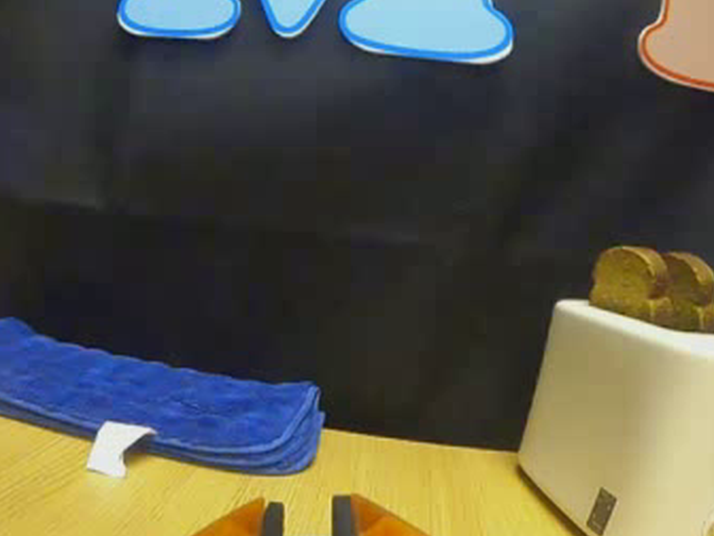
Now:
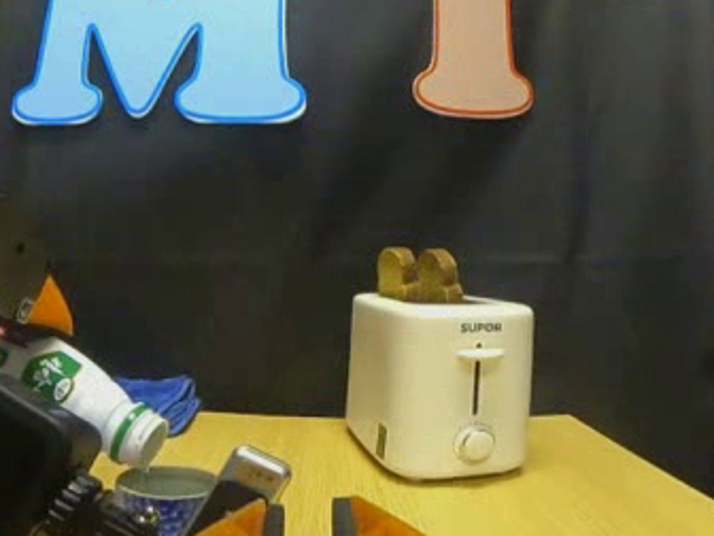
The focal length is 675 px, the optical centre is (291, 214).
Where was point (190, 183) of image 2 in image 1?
[347, 130]
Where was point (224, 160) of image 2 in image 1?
[395, 104]
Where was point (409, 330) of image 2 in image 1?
[676, 370]
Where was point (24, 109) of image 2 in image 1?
[134, 15]
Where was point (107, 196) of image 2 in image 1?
[236, 136]
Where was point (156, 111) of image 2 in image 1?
[312, 32]
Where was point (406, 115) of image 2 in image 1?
[623, 77]
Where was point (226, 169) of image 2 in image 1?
[397, 116]
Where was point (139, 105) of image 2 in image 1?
[289, 22]
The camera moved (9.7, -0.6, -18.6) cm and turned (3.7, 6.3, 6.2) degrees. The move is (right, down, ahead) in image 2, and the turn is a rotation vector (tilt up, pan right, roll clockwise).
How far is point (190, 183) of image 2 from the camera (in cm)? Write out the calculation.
Match in image 1: (347, 130)
Lens distortion: too large to triangulate
Depth by eye ≈ 77.9 cm
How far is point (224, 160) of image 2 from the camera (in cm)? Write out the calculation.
Match in image 1: (395, 104)
Lens distortion: too large to triangulate
Depth by eye ≈ 77.9 cm
